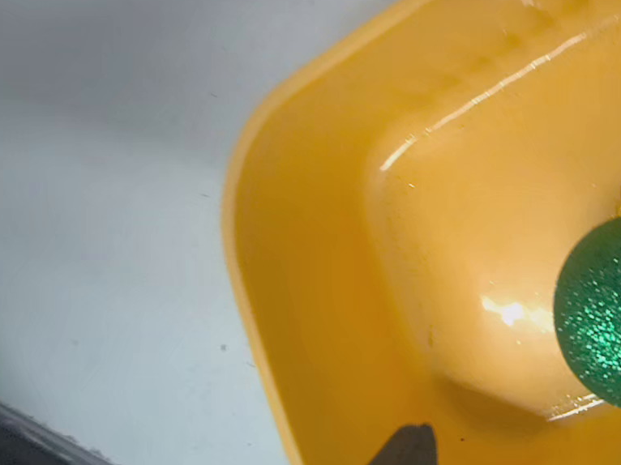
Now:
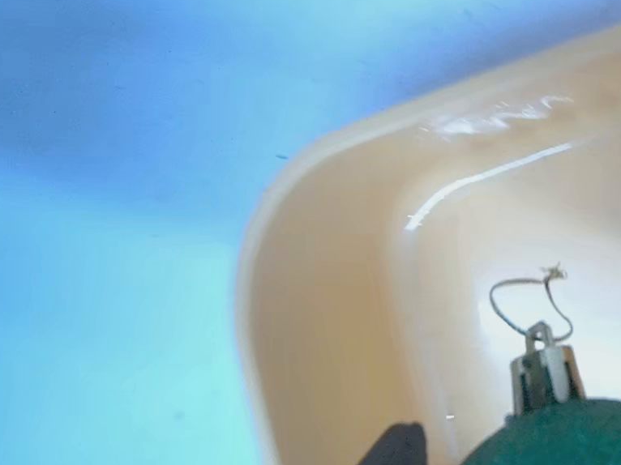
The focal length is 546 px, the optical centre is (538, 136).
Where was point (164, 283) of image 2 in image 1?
[199, 229]
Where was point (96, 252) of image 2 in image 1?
[147, 204]
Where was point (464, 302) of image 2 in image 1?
[433, 244]
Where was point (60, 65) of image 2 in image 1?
[122, 50]
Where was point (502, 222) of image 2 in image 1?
[464, 163]
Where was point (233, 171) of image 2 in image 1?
hidden
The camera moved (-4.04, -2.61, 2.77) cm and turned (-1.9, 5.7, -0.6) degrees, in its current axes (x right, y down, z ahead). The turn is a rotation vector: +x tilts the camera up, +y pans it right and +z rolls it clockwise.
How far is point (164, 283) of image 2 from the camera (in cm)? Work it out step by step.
Same point in image 1: (199, 229)
Lens distortion: small, but non-square pixels can throw off triangulation
Depth by eye ~ 23.5 cm
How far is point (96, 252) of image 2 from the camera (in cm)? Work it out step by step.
Same point in image 1: (147, 204)
Lens distortion: small, but non-square pixels can throw off triangulation
Depth by eye ~ 24.3 cm
